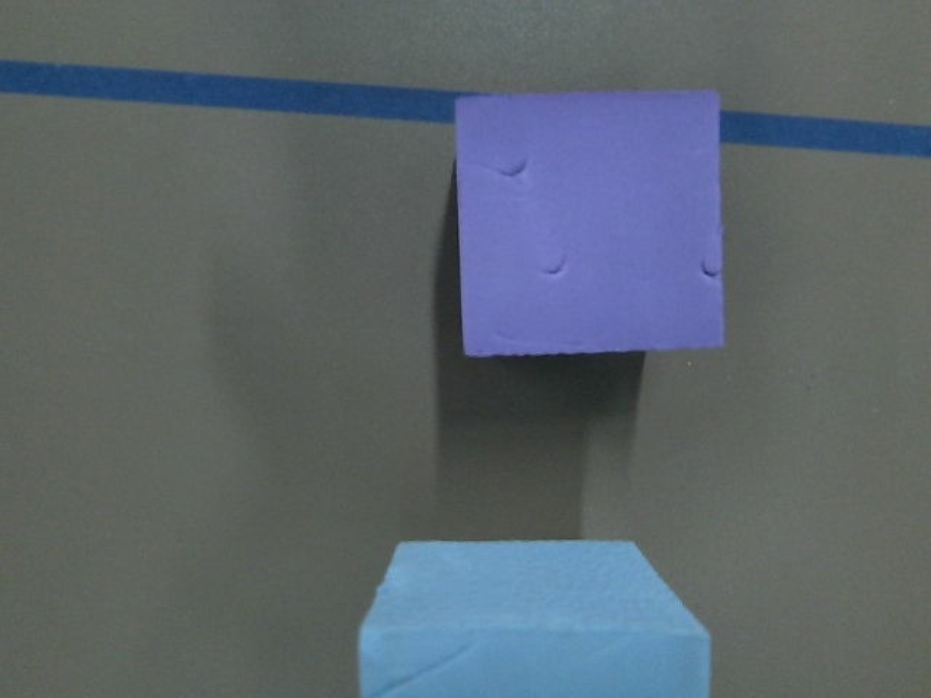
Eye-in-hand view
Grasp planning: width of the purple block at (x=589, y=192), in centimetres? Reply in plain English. In reality, the purple block at (x=589, y=192) is 6 centimetres wide.
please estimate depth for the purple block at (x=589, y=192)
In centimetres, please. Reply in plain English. The camera is separated from the purple block at (x=589, y=192) by 15 centimetres.
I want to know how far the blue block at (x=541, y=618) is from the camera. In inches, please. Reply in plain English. Measured from the camera, the blue block at (x=541, y=618) is 5 inches away.
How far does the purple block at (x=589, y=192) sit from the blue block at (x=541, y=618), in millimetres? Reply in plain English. Going straight from the blue block at (x=541, y=618) to the purple block at (x=589, y=192) covers 93 millimetres.
